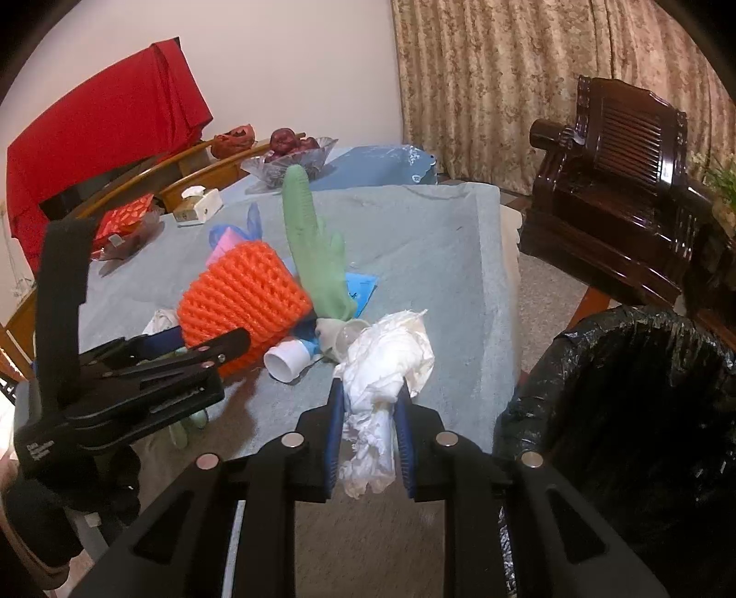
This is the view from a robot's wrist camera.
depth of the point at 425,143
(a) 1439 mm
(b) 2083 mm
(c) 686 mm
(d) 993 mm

(b)

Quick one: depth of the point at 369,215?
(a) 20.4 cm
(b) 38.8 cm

(b)

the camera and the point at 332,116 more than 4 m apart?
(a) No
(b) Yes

(a)

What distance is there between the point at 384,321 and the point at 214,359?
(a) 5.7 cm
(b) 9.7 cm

(b)

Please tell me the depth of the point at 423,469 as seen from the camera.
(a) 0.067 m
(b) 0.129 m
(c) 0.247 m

(a)

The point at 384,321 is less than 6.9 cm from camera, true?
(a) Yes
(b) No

(b)

